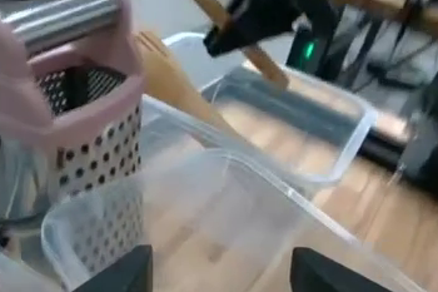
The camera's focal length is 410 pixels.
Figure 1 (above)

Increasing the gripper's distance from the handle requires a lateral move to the right.
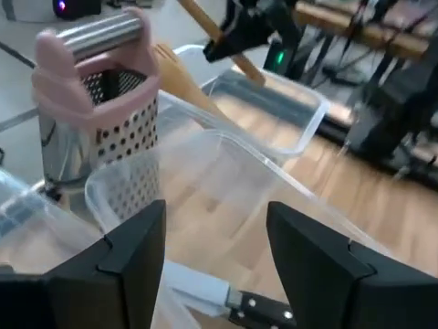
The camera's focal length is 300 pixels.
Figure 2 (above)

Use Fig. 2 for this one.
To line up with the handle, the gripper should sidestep left.
